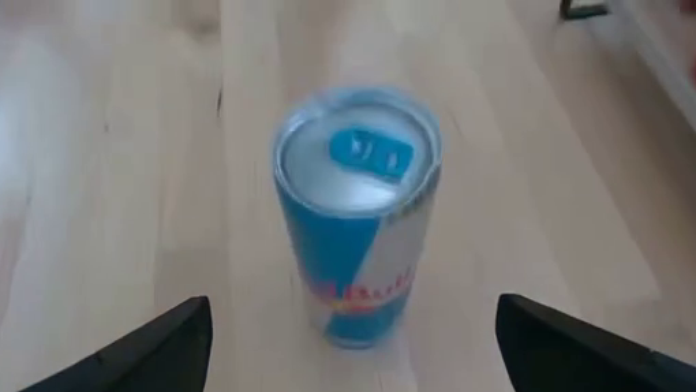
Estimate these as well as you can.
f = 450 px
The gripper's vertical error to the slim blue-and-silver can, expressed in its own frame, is 2.0 cm up.
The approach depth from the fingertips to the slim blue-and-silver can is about 3.4 cm.
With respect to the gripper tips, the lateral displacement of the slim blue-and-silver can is 0.4 cm to the right.
